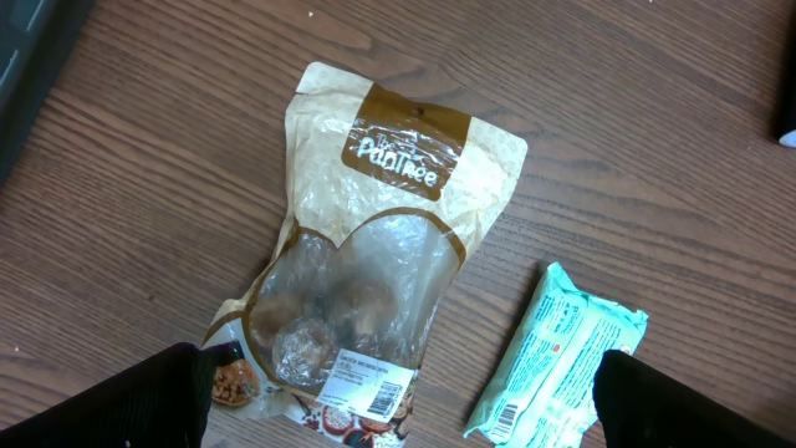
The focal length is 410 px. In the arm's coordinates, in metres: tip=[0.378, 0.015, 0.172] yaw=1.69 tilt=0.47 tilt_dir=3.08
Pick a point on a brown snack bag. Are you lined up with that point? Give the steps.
Brown snack bag: at (372, 249)
Going straight down, the gripper lands at: (374, 282)
Offset right in the image ≈ -0.002 m
Offset up in the image ≈ 0.019 m
Image right, in the arm's axes = (cos(yaw), sin(yaw)) = (cos(1.69), sin(1.69)) = (-0.119, 0.993)
Image up, in the arm's axes = (-sin(yaw), cos(yaw)) = (-0.993, -0.119)
Move = offset right × image right + offset up × image up = -0.002 × (-0.119, 0.993) + 0.019 × (-0.993, -0.119) = (-0.019, -0.004) m
New position = tip + move = (0.378, 0.015) + (-0.019, -0.004) = (0.359, 0.011) m
Length of the move = √((-0.019)² + (-0.004)²) = 0.019 m
Lined up (within 0.02 m)? 0.019 < 0.02, so yes
